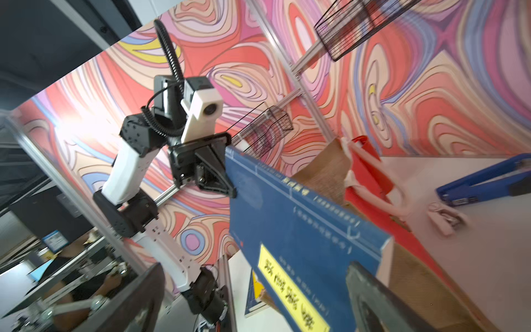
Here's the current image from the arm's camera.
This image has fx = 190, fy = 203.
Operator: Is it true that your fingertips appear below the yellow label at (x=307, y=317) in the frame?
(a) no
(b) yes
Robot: (a) no
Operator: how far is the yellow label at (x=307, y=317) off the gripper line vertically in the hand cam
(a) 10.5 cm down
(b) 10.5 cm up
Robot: (a) 10.5 cm down
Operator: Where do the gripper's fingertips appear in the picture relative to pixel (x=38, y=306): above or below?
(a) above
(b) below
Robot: (a) above
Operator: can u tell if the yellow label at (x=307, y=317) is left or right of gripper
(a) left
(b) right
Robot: (b) right
